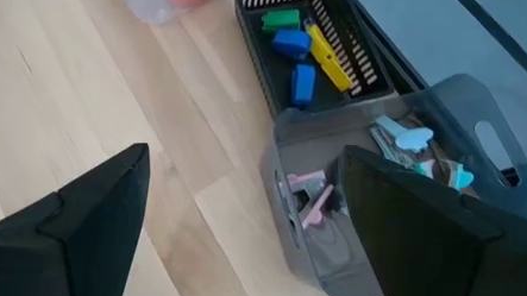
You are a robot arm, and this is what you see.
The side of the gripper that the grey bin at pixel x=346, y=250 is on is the right.
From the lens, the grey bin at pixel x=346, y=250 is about thirty-three centimetres away.
